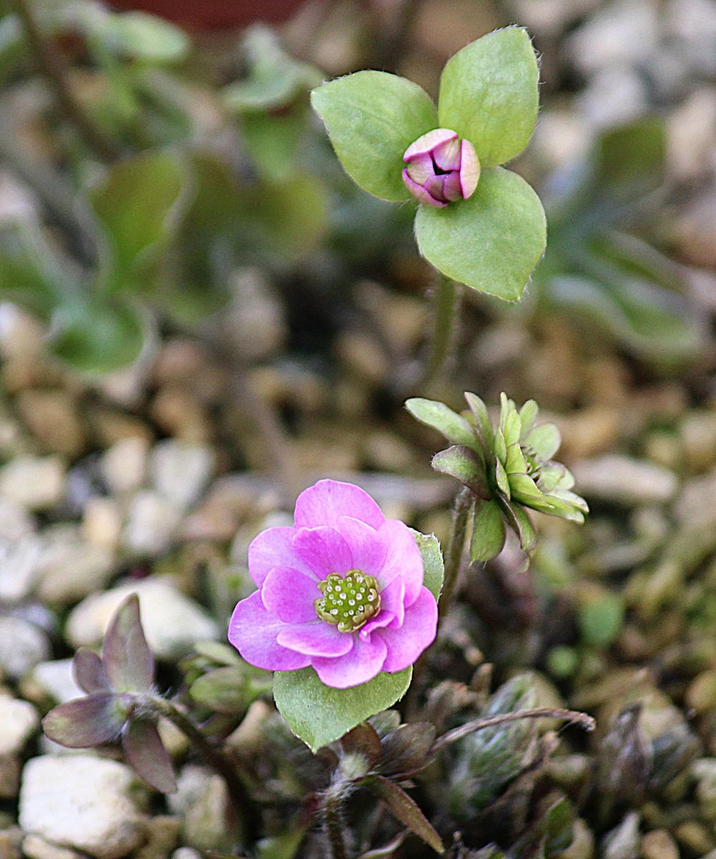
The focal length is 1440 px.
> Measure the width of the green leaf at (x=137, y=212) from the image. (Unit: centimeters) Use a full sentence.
The real width of the green leaf at (x=137, y=212) is roughly 1.4 cm.
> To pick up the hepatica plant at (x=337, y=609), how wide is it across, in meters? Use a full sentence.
In reality, the hepatica plant at (x=337, y=609) is 0.020 m wide.
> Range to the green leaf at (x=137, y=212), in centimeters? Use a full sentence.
The z-distance from the camera to the green leaf at (x=137, y=212) is 22.1 cm.
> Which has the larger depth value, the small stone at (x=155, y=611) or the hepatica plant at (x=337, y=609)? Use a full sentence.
Comparing how far the small stone at (x=155, y=611) and the hepatica plant at (x=337, y=609) are from the camera, the farther is the small stone.
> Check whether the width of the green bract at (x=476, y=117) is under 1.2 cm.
No
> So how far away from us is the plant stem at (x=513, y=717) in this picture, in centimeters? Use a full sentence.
The plant stem at (x=513, y=717) lies at roughly 15.3 cm from the camera.
